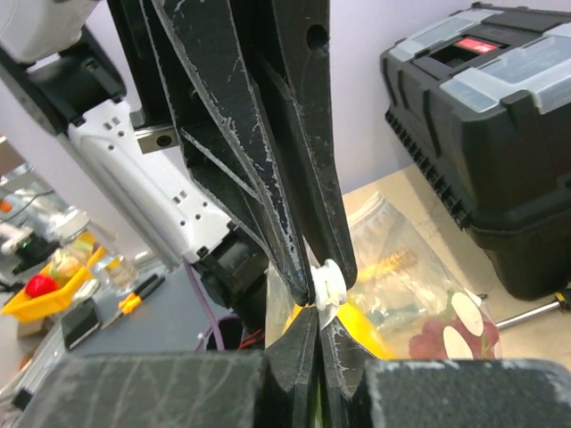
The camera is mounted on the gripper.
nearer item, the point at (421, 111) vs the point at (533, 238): the point at (533, 238)
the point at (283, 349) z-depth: 0.094 meters
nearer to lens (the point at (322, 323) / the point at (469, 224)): the point at (322, 323)
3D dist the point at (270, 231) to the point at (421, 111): 0.363 meters
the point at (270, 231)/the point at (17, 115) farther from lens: the point at (17, 115)
